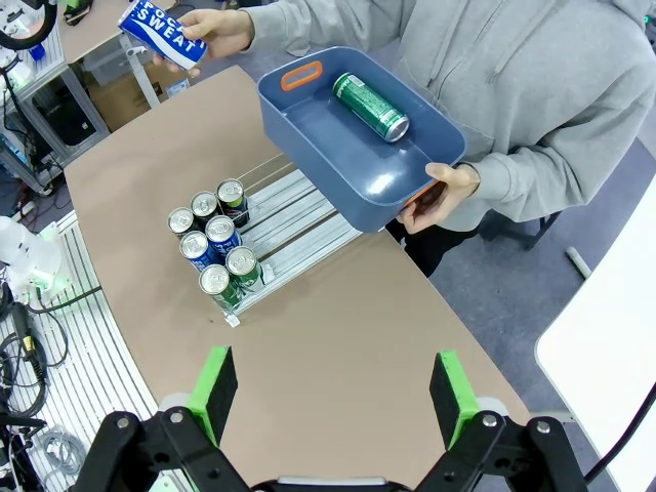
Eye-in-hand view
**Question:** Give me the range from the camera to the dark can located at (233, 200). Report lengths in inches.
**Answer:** 26.2

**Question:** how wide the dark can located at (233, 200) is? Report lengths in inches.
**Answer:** 2.0

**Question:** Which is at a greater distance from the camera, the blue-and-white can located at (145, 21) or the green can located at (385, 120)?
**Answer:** green can

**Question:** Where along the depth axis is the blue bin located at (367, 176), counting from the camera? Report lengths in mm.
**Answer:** 550

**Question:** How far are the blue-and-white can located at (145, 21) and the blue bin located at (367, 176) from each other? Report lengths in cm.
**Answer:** 40.5

